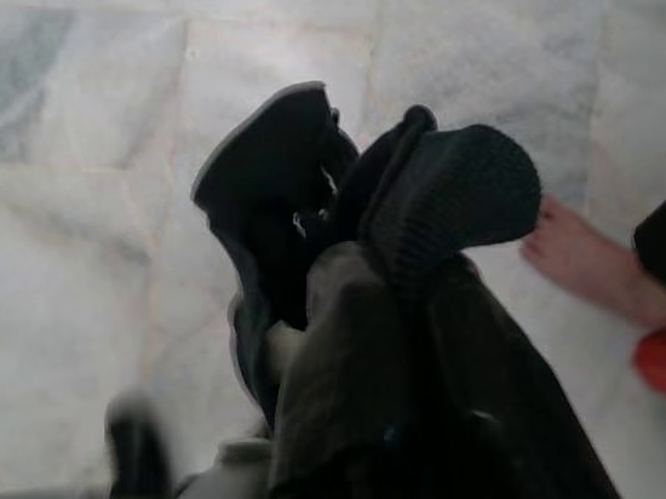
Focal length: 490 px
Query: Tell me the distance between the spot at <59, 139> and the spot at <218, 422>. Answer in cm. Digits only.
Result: 44.6
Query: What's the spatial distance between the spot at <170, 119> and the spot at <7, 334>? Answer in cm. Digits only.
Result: 36.4
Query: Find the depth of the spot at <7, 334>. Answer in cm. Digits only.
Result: 63.6
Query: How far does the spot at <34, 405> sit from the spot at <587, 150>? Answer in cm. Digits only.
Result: 79.7
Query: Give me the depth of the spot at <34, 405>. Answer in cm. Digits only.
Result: 62.5
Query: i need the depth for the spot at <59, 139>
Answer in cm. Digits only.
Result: 66.5
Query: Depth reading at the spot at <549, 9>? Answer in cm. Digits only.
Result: 67.4
